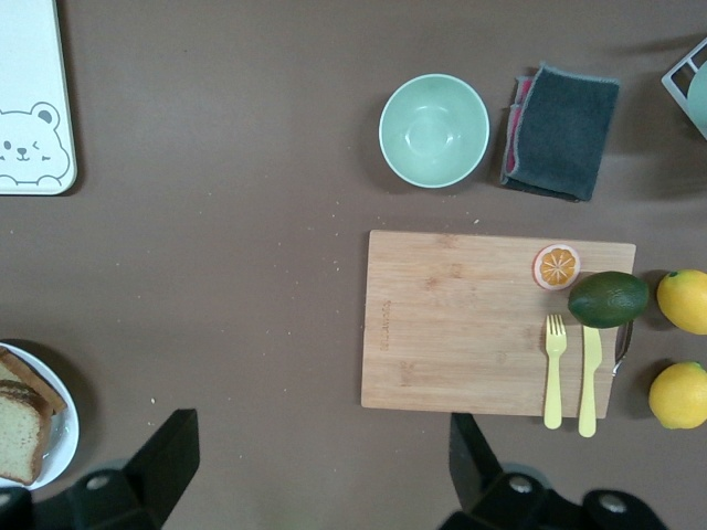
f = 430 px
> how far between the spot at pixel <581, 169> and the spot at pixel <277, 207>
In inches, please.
14.4 in
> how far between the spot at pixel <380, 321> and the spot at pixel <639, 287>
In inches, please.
11.7 in
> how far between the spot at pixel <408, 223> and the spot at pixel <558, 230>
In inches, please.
7.4 in
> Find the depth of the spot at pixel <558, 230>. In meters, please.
0.531 m
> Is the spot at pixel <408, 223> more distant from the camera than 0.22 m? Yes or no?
Yes
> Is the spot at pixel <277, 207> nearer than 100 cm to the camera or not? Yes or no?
Yes
